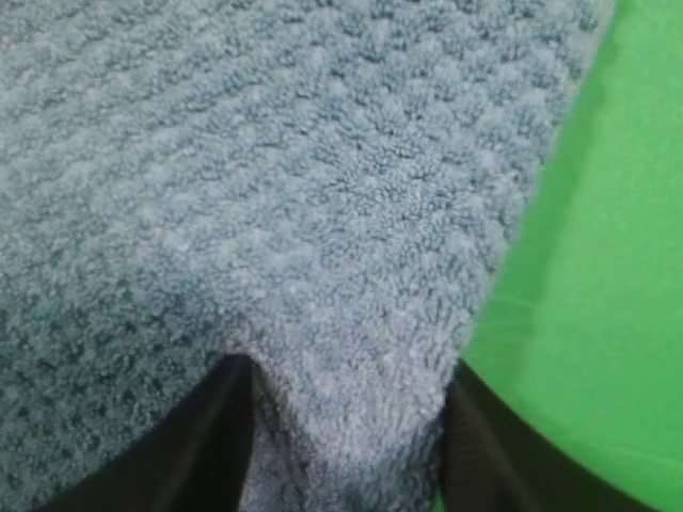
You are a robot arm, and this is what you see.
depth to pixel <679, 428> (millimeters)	204
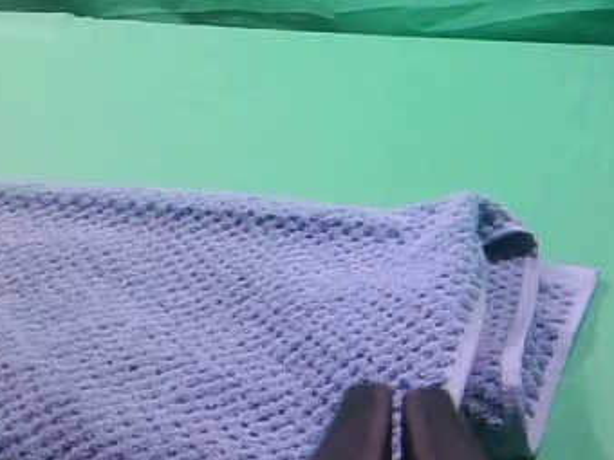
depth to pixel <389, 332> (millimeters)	390
